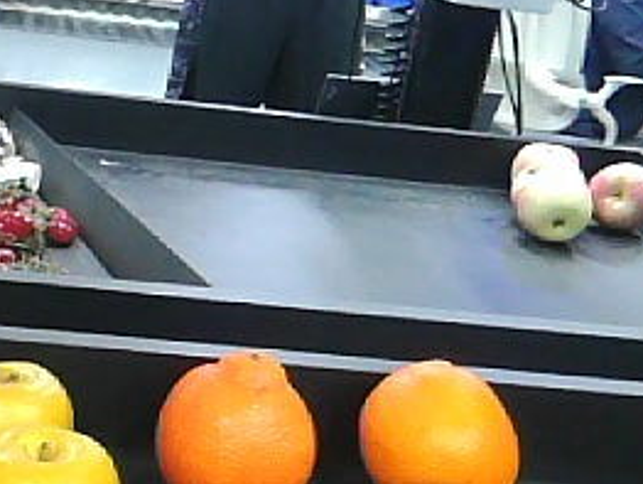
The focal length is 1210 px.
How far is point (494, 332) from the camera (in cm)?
89.6
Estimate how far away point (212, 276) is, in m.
1.138
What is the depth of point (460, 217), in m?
1.456
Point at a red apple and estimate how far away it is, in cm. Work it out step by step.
Location: (627, 195)
Endpoints: (625, 163), (625, 229)
Size in the image = 229 - 163 = 66 px
True size: about 7.9 cm
Distance = focal length * true size / size in the image = 1210 * 7.9 / 66 = 144.8 cm
